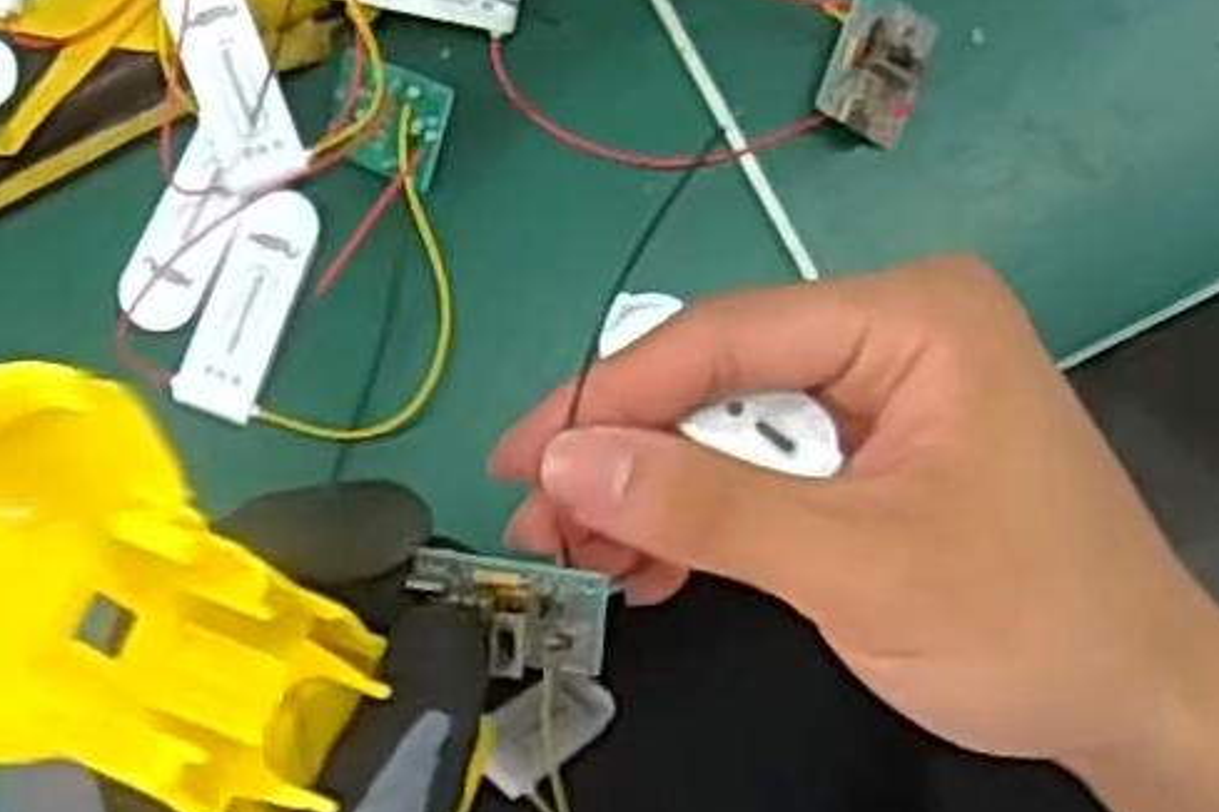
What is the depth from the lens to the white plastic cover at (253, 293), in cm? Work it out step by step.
Edge pixels: (293, 189), (207, 415)
Physical size parallel to the image plane: about 6.0 cm
Size in pixels = sqrt((293 - 207)^2 + (415 - 189)^2) = 242 px
Focal length: about 1640 px
Distance = focal length * physical size / size in pixels = 1640 * 6.0 / 242 = 40.7 cm
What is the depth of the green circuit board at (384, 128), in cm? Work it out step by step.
Edge pixels: (332, 102), (446, 138)
Physical size parallel to the image plane: about 2.9 cm
Size in pixels = sqrt((446 - 332)^2 + (138 - 102)^2) = 120 px
Distance = focal length * physical size / size in pixels = 1640 * 2.9 / 120 = 39.6 cm
